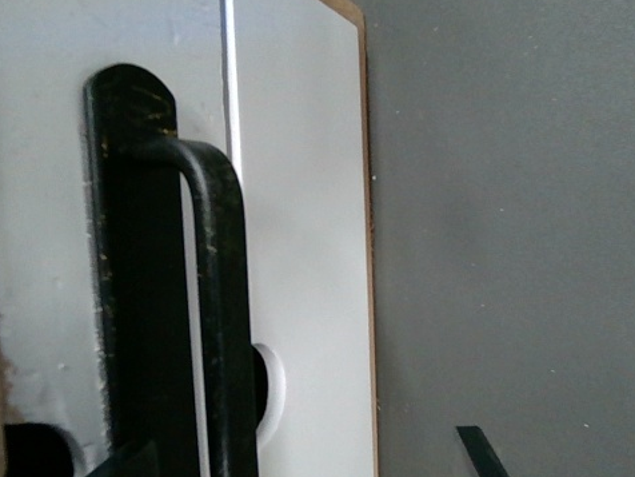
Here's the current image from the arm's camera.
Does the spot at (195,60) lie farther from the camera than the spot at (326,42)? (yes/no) No
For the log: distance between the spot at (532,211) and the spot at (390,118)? I'd say 0.089 m.
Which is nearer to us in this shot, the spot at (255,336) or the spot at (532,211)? Pretty sure it's the spot at (255,336).
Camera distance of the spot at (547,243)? Looks like 0.240 m.
